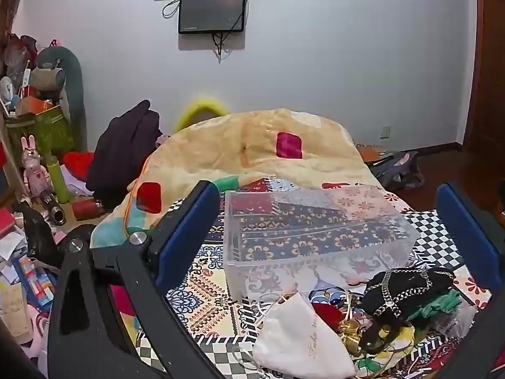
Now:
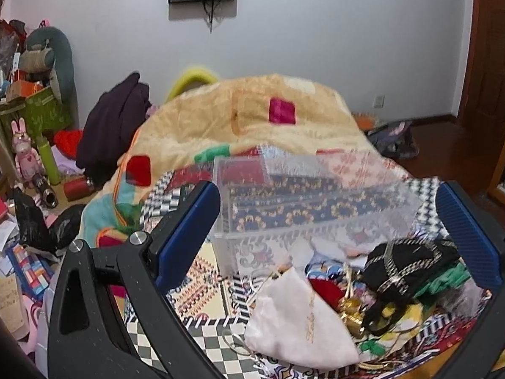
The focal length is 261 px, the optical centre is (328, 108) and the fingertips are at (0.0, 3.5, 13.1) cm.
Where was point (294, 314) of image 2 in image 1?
[298, 333]
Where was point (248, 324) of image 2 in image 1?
[256, 342]
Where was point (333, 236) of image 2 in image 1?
[336, 265]
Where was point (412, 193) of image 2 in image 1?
[412, 226]
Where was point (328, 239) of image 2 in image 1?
[331, 268]
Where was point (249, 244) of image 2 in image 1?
[257, 271]
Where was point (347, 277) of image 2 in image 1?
[348, 302]
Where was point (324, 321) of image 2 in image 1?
[325, 340]
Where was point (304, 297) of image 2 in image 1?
[308, 319]
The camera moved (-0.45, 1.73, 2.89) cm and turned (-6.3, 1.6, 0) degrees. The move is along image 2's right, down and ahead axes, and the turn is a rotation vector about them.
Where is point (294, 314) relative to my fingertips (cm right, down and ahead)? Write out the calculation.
Match in image 1: (298, 333)
Lens distortion: too large to triangulate
Depth ≈ 17.6 cm
Right of the camera ≈ -3.1 cm
Down from the camera ≈ 18.2 cm
Offset = (right, down, depth) - fingertips = (-3.1, 18.2, 17.6) - (0.0, 3.5, 13.1) = (-3.1, 14.7, 4.5) cm
If I closed now, would that point be between the fingertips? no
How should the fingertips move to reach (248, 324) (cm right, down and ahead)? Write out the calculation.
Match in image 1: (256, 342)
Lens distortion: too large to triangulate
Depth ≈ 17.3 cm
Right of the camera ≈ -7.5 cm
Down from the camera ≈ 20.2 cm
Offset = (right, down, depth) - fingertips = (-7.5, 20.2, 17.3) - (0.0, 3.5, 13.1) = (-7.5, 16.7, 4.2) cm
If I closed now, would that point be between the fingertips? no
